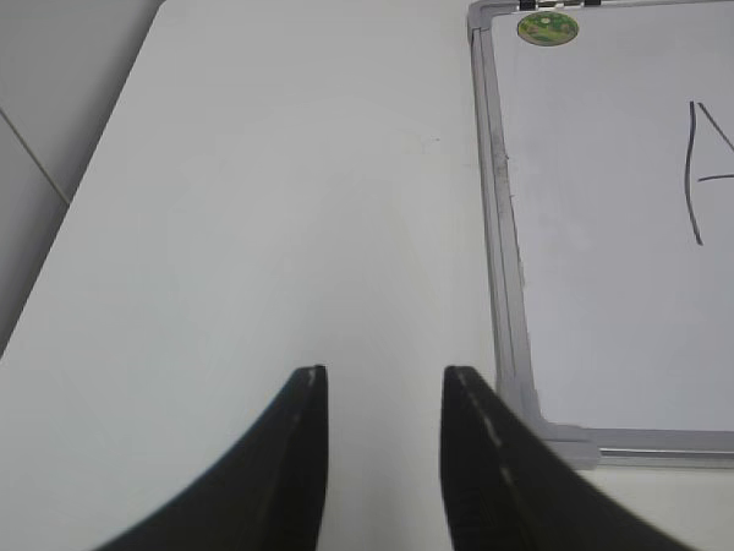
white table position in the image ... (278, 197)
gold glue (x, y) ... no gold glue visible
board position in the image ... (607, 295)
